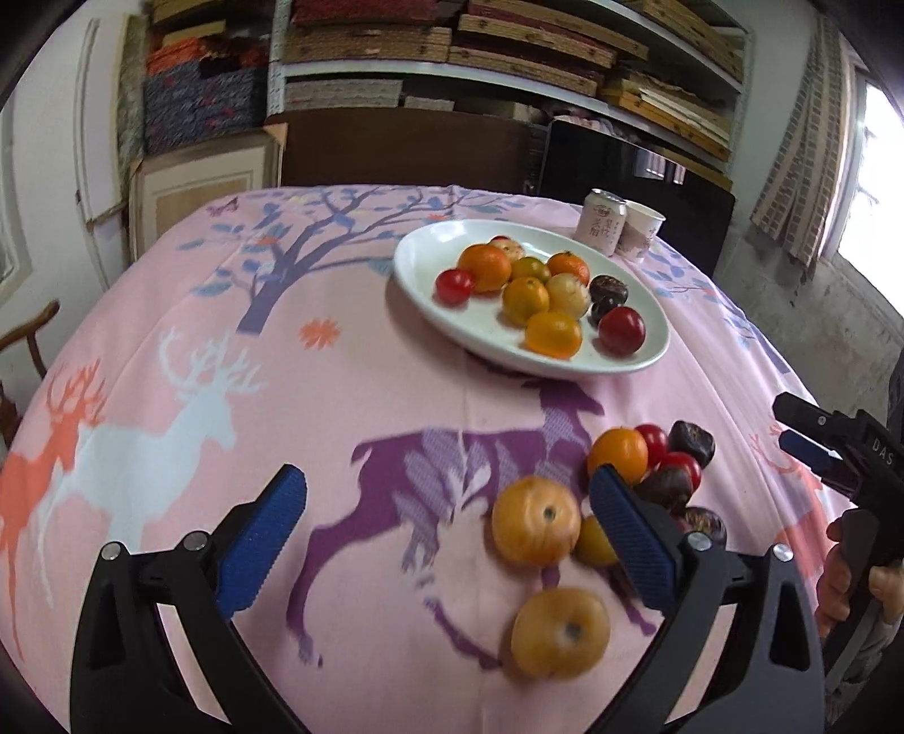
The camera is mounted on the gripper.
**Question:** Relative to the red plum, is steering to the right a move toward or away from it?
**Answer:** Toward

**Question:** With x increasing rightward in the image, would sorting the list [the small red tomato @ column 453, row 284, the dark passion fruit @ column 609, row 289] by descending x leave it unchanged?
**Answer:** No

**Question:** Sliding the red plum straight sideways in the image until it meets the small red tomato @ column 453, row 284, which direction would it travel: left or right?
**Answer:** Left

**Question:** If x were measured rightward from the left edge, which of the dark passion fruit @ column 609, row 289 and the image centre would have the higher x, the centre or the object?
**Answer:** The object

